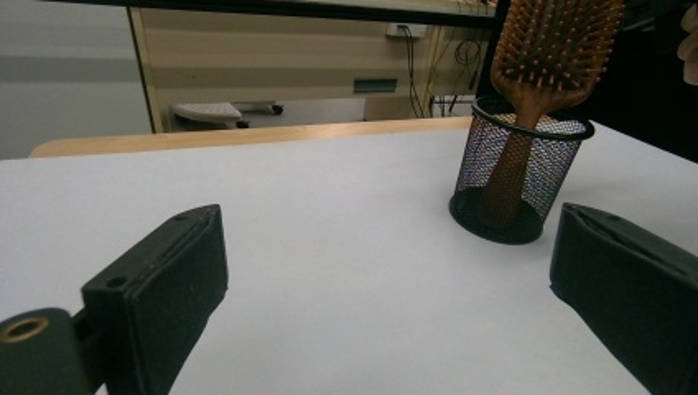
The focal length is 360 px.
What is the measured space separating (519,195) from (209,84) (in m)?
1.30

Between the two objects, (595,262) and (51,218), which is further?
(51,218)

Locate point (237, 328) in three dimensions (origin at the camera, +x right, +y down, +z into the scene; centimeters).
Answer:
(-6.3, 7.4, 20.2)

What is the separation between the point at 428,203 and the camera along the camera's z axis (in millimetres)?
337

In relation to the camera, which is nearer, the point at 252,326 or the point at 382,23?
the point at 252,326

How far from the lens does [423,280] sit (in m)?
0.25

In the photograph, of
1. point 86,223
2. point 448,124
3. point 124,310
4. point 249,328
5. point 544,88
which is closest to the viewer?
point 124,310

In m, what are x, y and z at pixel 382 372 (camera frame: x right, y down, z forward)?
(0.017, 0.092, 0.187)

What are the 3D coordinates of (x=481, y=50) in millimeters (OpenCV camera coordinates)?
(611, -684, 1649)

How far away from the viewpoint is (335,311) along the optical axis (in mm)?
218

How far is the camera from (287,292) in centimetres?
22.8

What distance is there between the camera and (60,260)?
231 millimetres

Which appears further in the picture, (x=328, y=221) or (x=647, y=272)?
(x=328, y=221)

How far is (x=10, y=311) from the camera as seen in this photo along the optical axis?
0.20 m

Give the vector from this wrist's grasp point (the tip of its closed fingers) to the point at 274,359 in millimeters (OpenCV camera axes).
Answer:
(-49, 78, 74)

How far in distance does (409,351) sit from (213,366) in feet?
0.34

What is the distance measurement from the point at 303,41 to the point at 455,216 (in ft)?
4.06

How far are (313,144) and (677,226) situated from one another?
38.0 centimetres

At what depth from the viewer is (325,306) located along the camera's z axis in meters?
0.22

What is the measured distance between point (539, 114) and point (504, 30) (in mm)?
76

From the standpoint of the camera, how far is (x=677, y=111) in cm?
86.4

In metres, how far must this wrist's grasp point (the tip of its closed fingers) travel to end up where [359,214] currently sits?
0.20

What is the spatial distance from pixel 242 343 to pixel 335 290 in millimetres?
65

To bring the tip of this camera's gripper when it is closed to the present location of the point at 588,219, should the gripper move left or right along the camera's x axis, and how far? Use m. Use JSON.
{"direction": "right", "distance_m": 0.046}

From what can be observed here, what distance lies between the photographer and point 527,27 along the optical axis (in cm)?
28.5

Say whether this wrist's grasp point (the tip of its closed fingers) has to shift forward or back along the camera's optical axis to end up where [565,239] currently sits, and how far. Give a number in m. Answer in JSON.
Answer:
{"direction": "back", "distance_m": 0.026}

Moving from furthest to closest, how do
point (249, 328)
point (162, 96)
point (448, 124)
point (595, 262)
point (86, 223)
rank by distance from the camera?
point (162, 96) > point (448, 124) > point (86, 223) > point (249, 328) > point (595, 262)
